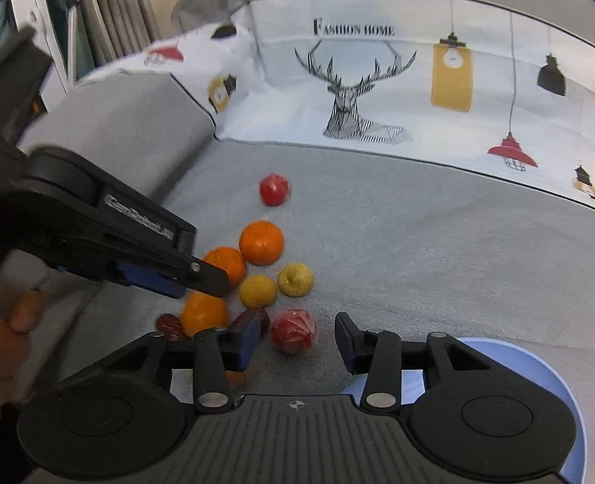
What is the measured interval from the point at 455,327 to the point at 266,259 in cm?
16.2

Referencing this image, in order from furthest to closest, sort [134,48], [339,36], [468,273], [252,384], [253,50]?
[134,48] > [253,50] > [339,36] > [468,273] > [252,384]

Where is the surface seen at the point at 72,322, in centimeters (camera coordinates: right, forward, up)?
(-24.1, 22.3, -8.3)

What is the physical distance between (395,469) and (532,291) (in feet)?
0.775

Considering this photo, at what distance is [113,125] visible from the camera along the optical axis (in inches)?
10.04

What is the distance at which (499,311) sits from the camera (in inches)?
7.05

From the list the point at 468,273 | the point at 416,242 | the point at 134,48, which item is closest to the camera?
the point at 468,273

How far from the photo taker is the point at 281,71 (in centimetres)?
43.3

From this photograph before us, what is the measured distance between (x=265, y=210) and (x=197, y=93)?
0.213 m

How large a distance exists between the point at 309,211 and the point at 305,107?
237mm

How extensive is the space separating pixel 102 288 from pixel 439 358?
31.0 cm

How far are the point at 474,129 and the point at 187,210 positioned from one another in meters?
0.404

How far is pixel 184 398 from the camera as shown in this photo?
0.538 feet

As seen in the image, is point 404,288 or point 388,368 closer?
point 388,368

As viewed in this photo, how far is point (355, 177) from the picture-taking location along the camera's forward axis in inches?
12.28

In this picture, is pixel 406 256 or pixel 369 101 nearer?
pixel 406 256

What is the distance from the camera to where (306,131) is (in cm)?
39.9

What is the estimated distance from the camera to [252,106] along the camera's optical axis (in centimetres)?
44.8

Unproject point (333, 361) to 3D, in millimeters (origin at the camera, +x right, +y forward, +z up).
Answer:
(24, 181, -81)

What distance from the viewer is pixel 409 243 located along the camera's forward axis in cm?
23.9

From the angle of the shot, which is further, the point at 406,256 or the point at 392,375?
the point at 406,256

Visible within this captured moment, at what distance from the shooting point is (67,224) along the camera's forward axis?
7.5cm

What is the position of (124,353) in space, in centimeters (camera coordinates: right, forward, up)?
(-5.3, 7.1, -3.4)
